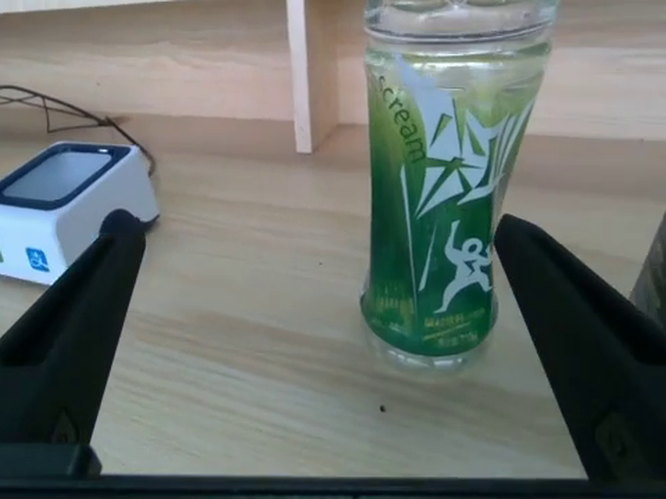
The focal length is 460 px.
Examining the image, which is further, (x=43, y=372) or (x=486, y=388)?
(x=486, y=388)

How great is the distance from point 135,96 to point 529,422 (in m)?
0.69

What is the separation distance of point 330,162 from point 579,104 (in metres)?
0.26

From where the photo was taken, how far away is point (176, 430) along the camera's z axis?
0.22m

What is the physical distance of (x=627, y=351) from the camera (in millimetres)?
84

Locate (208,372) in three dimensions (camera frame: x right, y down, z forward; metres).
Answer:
(-0.071, 0.070, 0.254)

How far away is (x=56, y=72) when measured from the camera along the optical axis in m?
0.70

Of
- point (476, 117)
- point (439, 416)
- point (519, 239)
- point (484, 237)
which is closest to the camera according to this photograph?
point (519, 239)

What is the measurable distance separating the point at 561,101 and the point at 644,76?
6.8 cm

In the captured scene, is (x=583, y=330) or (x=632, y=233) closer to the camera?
(x=583, y=330)

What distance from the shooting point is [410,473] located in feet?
0.67

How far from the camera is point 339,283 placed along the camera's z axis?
0.32m

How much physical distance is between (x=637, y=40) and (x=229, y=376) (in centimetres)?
46.5

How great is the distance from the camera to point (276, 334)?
277 mm

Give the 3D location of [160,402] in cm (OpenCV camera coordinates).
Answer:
(-9.3, 8.3, 23.7)

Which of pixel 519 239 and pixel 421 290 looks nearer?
pixel 519 239

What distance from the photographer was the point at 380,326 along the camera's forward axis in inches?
9.36

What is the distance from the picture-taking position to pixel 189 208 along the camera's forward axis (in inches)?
16.45

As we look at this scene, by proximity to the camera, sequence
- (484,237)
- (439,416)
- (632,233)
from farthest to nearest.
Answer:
(632,233), (439,416), (484,237)

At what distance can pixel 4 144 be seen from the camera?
607mm

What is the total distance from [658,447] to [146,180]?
374 millimetres

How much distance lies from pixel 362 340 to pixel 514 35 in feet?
0.59

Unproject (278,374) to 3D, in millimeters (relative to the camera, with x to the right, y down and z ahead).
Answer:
(-31, 70, 252)
